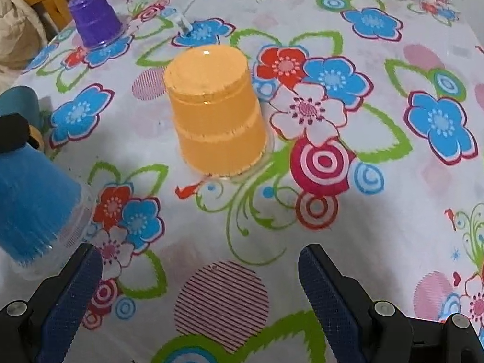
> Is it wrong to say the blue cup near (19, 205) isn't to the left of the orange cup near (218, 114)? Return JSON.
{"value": "yes"}
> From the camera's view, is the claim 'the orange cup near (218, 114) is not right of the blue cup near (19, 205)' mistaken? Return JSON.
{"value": "yes"}
